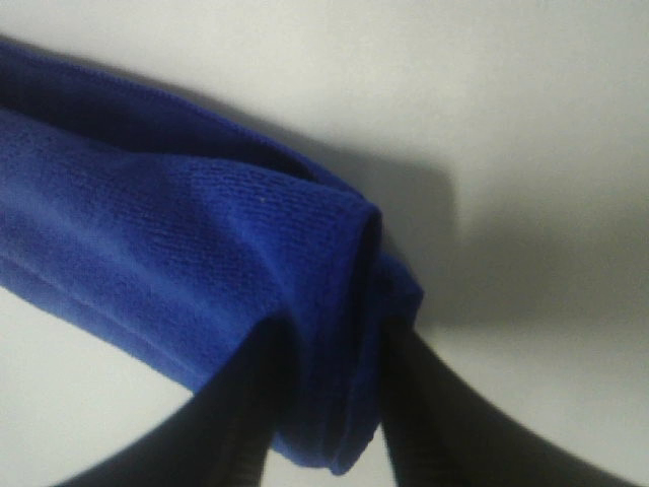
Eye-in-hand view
<question>Along the optical axis, what's the offset from the towel at (152, 223) to point (102, 410), in centimeters? Format: JSON</question>
<answer>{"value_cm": 10.3}</answer>
<question>how far is point (430, 366) from point (573, 138) in real life
I need it in centimeters. Format: JSON</question>
<answer>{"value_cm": 5.7}</answer>
<question>Report the depth value at point (573, 138). I need it in centimeters. Format: JSON</question>
<answer>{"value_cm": 10.8}</answer>
<question>How do point (534, 429) and point (630, 130) compare, which is closer to the camera? Format: JSON</question>
<answer>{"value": "point (630, 130)"}</answer>
<question>What distance separates point (384, 314) from the camera, in centimeters? Format: JSON</question>
<answer>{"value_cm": 11.3}</answer>
<question>what is distance of point (301, 148) to the camera
I need it in centimeters. Format: JSON</question>
<answer>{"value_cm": 13.4}</answer>
<question>Let me know the depth of point (430, 366). I need it in centimeters. Format: JSON</question>
<answer>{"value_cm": 9.3}</answer>
<question>Judging from the image, how far is the towel at (152, 223) from point (630, 130), in centimeters? Format: JSON</question>
<answer>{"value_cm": 10.3}</answer>
